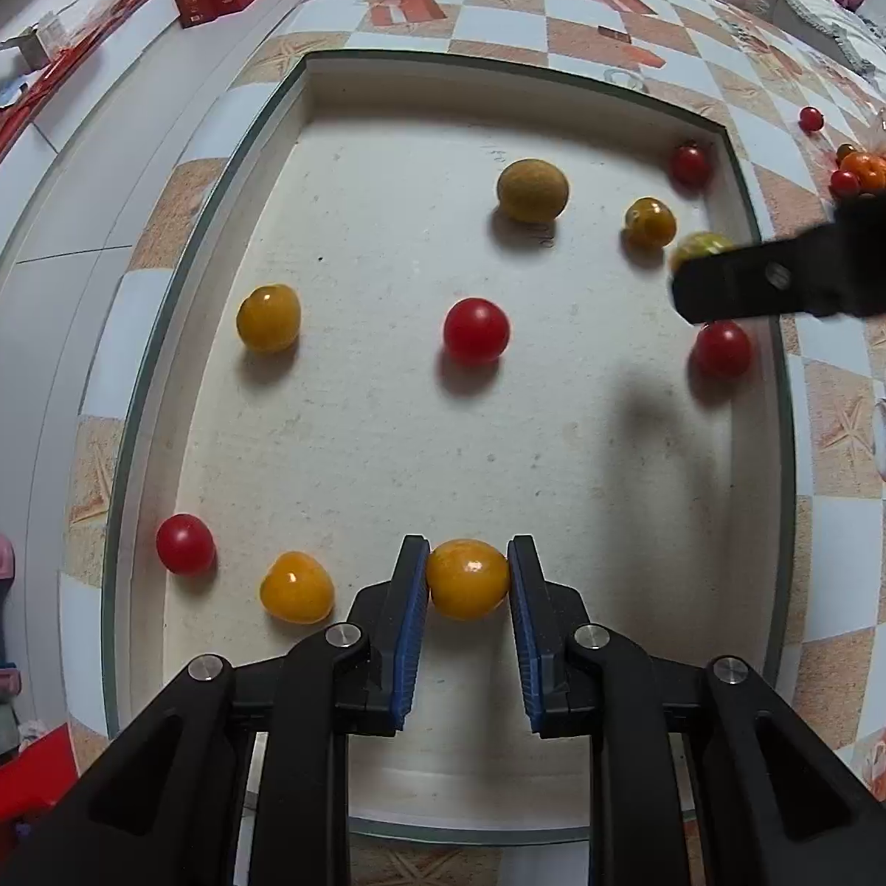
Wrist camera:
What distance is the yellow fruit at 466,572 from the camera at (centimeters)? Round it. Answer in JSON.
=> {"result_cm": 11}
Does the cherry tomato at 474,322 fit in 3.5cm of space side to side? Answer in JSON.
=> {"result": true}
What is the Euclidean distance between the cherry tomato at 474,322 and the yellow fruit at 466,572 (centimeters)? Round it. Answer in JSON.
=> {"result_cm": 7}
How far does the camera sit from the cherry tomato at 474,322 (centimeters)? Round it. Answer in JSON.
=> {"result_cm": 14}
